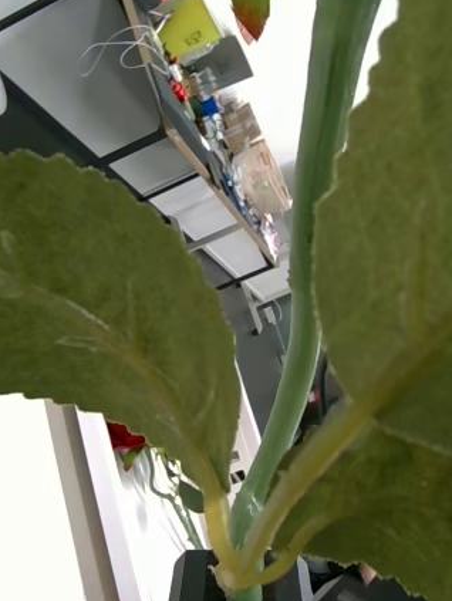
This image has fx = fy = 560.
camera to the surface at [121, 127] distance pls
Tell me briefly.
2.82 m, roughly.

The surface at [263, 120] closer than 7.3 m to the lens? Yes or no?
Yes.

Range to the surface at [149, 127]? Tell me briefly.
Looks like 2.87 m.

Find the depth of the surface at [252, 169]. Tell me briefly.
It's roughly 2.74 m from the lens.

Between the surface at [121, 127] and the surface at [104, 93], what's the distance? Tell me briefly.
Roughly 0.27 m in a straight line.

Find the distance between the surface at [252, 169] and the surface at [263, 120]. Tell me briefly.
Around 0.56 m.

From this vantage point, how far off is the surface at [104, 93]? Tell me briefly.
About 2.57 m.

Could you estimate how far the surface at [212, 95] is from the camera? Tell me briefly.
I'd say 2.43 m.

